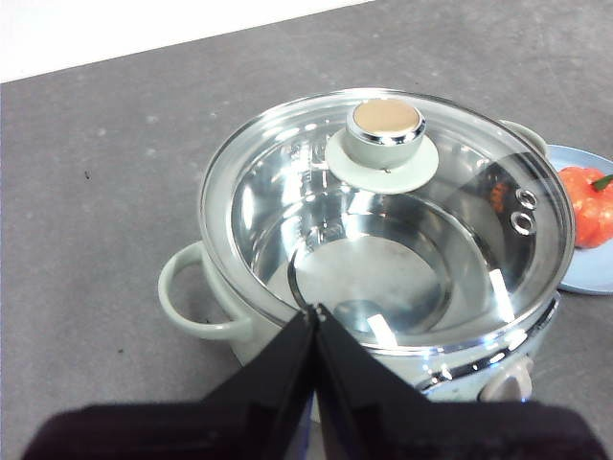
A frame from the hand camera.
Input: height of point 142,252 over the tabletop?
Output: It's 0 cm up.
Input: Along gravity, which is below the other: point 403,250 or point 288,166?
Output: It's point 403,250.
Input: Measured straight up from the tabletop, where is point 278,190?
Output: Its height is 10 cm.
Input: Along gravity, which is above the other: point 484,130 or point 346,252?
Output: Point 484,130 is higher.
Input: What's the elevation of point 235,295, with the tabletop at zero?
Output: It's 13 cm up.
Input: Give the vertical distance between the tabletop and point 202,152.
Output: Its height is 0 cm.
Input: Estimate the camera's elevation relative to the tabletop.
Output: The camera is at 35 cm.
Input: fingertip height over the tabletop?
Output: The tips are 23 cm up.
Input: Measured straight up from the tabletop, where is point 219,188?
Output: Its height is 13 cm.
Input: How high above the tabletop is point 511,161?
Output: Its height is 13 cm.
